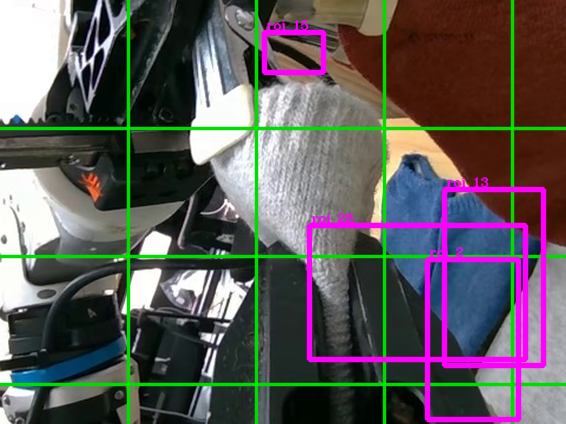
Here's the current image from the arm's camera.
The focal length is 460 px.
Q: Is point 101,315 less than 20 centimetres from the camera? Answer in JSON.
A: {"result": false}
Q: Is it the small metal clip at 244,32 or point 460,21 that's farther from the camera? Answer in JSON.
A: {"result": "point 460,21"}
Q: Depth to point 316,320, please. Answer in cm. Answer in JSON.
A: {"result_cm": 6.6}
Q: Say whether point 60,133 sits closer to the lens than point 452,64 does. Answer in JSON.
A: {"result": true}
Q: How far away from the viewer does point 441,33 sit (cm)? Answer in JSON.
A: {"result_cm": 16.3}
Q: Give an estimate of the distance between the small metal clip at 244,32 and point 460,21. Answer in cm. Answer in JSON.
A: {"result_cm": 9.6}
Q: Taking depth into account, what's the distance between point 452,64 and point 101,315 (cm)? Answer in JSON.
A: {"result_cm": 23.1}
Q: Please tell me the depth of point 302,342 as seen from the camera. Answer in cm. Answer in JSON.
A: {"result_cm": 6.2}
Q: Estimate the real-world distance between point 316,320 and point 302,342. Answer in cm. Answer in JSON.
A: {"result_cm": 0.5}
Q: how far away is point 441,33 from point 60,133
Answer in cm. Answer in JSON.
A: {"result_cm": 13.2}
